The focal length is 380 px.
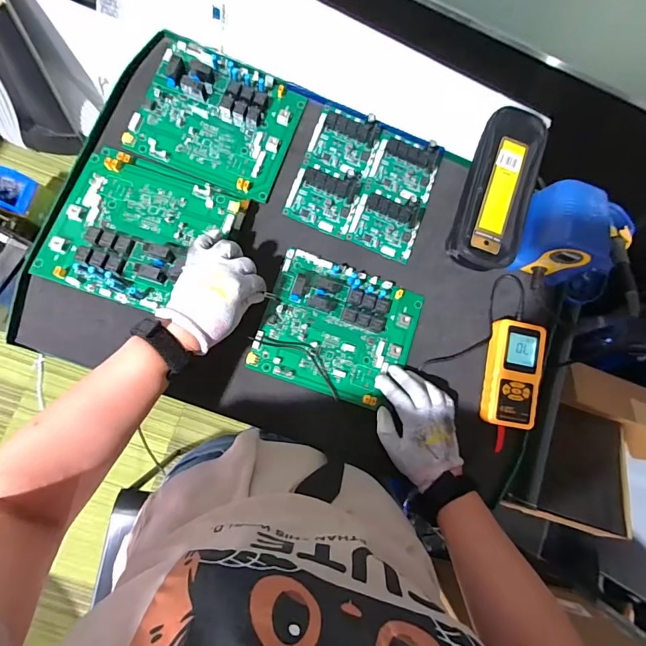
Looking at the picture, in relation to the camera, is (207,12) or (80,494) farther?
(207,12)

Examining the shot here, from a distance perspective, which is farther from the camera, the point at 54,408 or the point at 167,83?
the point at 167,83

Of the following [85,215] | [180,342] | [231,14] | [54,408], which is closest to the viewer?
[54,408]

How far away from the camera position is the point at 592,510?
2.649 feet

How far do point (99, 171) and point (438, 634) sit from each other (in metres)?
0.566

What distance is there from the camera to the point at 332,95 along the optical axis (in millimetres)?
852

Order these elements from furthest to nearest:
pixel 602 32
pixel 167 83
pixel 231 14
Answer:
pixel 602 32
pixel 231 14
pixel 167 83

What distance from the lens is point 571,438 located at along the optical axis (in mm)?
828

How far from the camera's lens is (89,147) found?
0.501 m

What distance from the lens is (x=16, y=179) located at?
42.63 inches

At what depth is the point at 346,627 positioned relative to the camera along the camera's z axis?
0.663 feet

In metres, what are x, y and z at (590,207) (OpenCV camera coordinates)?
(0.334, -0.144, 0.479)

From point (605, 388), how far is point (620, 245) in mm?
237

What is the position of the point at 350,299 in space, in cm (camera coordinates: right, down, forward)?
(3.6, -3.2, 51.7)

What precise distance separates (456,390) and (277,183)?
380 millimetres

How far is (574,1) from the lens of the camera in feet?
4.718

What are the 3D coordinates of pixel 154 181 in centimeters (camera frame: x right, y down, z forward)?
(-21.7, -18.1, 49.3)

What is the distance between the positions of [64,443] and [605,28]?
2068 mm

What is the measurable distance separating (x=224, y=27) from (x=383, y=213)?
2.003ft

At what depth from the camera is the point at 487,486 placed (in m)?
0.513

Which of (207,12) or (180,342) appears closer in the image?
(180,342)

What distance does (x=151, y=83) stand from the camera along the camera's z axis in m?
0.515

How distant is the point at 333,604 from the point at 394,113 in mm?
884
